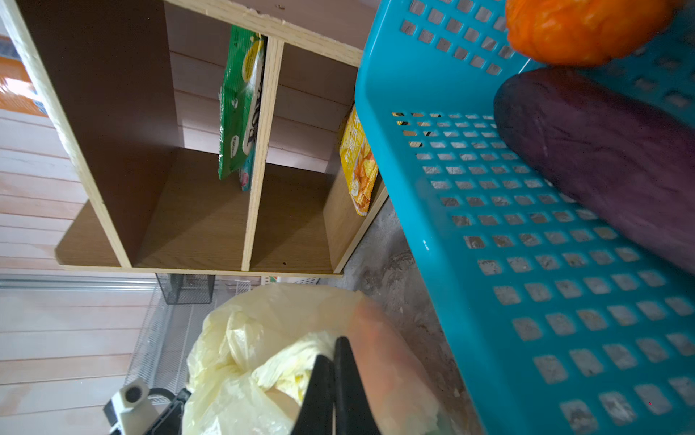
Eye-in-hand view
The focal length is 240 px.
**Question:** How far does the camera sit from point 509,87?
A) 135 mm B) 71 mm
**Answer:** A)

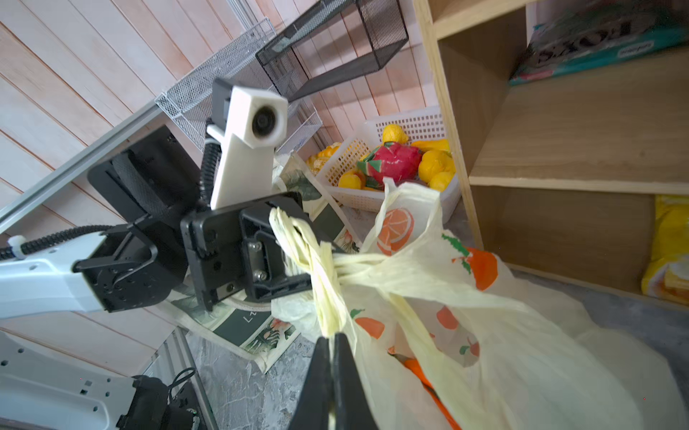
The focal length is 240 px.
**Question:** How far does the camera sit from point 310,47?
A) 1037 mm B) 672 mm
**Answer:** B)

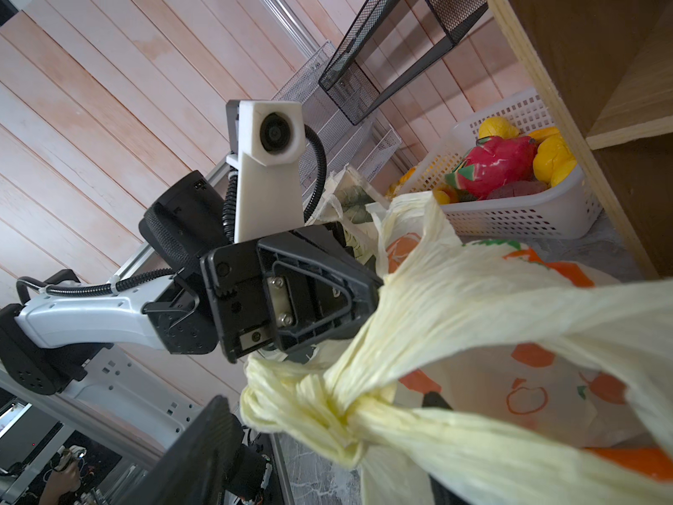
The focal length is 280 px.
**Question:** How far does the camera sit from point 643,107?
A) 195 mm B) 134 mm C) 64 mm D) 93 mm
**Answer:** A)

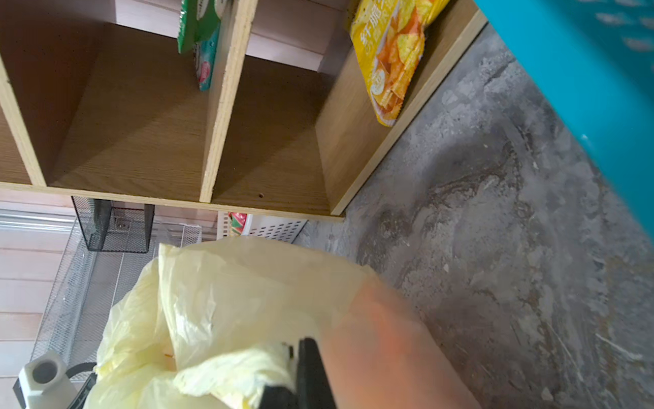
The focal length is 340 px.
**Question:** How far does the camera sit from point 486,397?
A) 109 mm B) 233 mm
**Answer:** B)

